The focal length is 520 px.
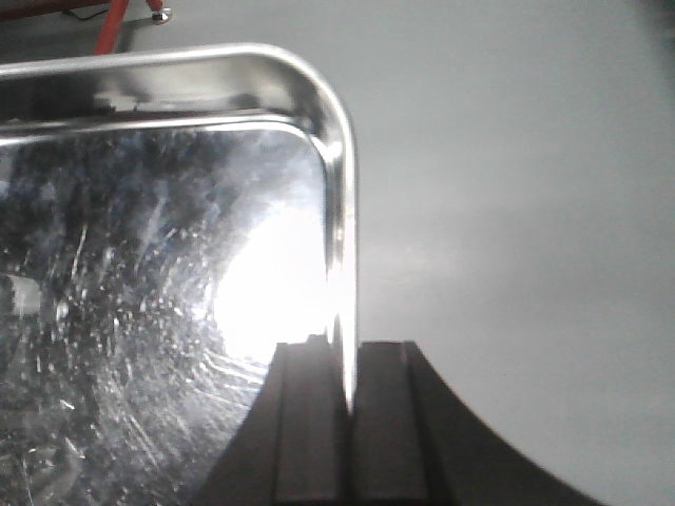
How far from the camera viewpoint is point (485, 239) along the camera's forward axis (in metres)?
1.30

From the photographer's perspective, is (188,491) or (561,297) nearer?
(188,491)

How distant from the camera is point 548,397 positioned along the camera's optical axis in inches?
44.83

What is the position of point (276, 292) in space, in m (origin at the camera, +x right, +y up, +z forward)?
(-0.021, -0.020, 0.182)

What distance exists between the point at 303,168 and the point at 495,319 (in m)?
1.11

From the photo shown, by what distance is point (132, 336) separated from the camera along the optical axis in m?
0.18

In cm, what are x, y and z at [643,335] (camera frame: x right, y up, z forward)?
(68.6, -22.3, 117.6)

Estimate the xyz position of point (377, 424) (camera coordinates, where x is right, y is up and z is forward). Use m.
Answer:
(0.007, -0.034, 0.094)

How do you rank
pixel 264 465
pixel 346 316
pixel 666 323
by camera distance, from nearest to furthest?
pixel 264 465 < pixel 346 316 < pixel 666 323

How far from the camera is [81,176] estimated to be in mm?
203

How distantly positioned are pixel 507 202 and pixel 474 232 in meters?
0.12

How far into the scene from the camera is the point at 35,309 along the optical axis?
0.19m

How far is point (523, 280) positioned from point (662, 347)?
32.1cm

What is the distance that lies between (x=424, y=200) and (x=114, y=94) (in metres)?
1.24

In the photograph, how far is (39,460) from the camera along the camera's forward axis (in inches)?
7.01

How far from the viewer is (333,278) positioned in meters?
0.18

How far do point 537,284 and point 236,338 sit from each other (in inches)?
46.07

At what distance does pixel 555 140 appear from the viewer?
1.38 m

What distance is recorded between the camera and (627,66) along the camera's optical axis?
4.736ft

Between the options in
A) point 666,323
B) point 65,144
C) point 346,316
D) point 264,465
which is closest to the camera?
point 264,465

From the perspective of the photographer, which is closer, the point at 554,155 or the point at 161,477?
the point at 161,477

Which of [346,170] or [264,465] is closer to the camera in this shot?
[264,465]

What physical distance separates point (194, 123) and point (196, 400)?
101 mm
